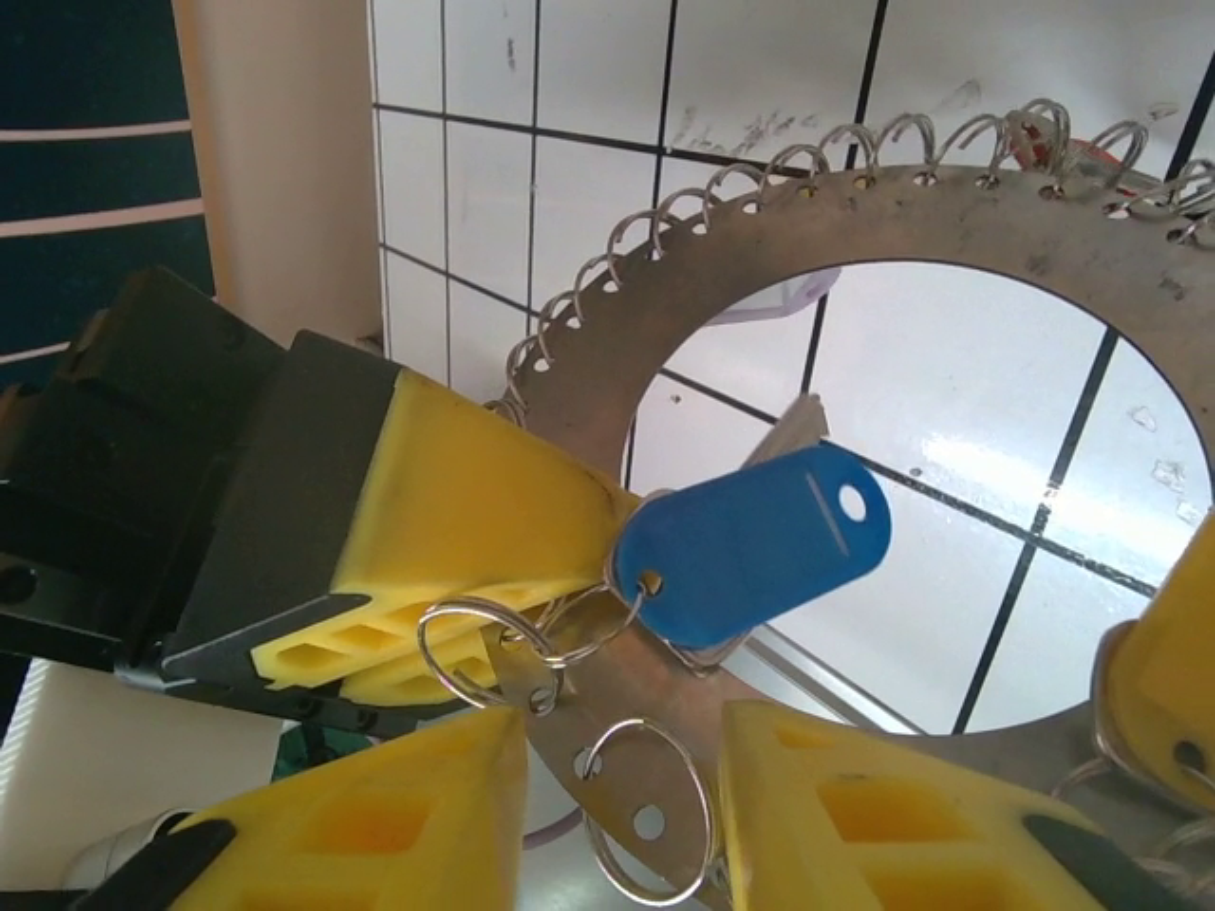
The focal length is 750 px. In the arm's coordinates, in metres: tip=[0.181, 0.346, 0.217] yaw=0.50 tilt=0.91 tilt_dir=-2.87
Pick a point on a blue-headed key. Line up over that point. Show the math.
Blue-headed key: pixel (728, 551)
Where the gripper would land: (1173, 444)
Offset right in the picture ≈ -0.006 m
Offset up in the picture ≈ 0.017 m, after correcting for the viewing angle (in raw pixels, the point is below the landing spot)
Picture right, in the arm's axes = (cos(yaw), sin(yaw)) = (cos(0.50), sin(0.50)) = (0.878, 0.479)
Picture up, in the arm's axes = (-sin(yaw), cos(yaw)) = (-0.479, 0.878)
Move = offset right · picture right + offset up · picture up = -0.006 · (0.878, 0.479) + 0.017 · (-0.479, 0.878) = (-0.013, 0.012) m
New position = tip + move = (0.181, 0.346) + (-0.013, 0.012) = (0.168, 0.358) m
Length of the move = √((-0.013)² + 0.012²) = 0.018 m
Already lined up (within 0.02 m)? 0.018 < 0.02, so yes
